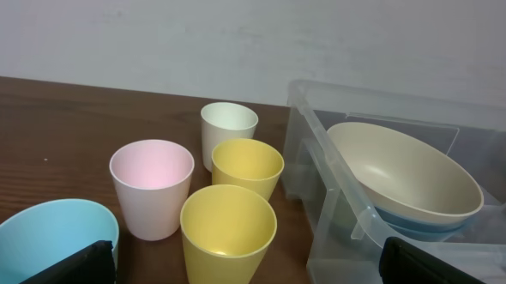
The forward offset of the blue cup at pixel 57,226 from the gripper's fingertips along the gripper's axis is 92 millimetres.
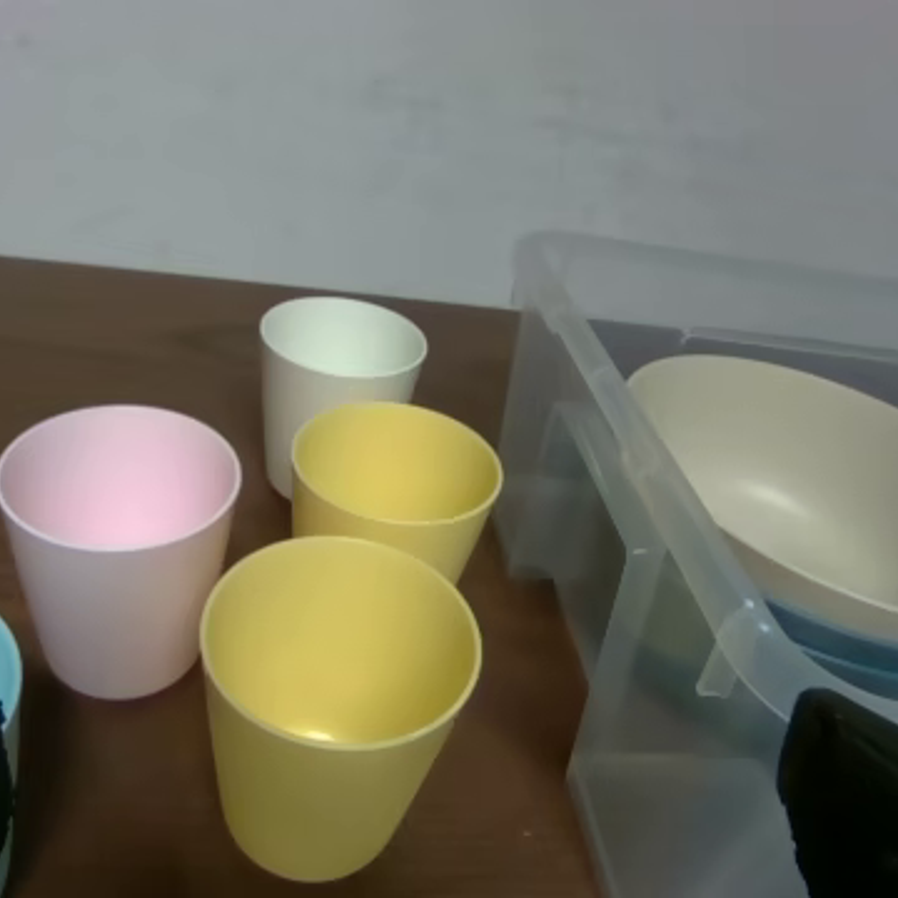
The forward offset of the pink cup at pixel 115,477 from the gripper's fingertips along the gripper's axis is 189 millimetres.
